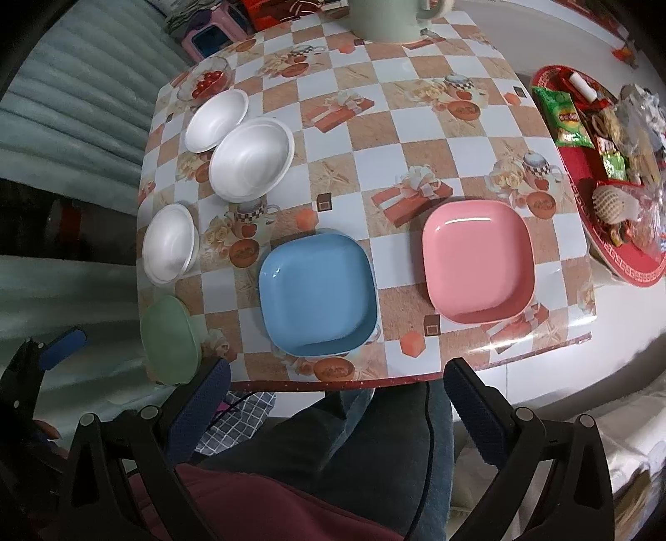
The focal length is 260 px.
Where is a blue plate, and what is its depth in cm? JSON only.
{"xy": [317, 297], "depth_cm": 30.6}
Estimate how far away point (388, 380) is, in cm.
28.5
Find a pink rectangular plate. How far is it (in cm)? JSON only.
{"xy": [477, 245], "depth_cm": 26.1}
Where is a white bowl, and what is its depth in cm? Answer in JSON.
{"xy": [253, 158], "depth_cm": 33.5}
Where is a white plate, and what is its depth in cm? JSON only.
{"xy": [170, 241], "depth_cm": 36.3}
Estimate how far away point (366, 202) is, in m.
0.29
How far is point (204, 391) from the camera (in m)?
0.08
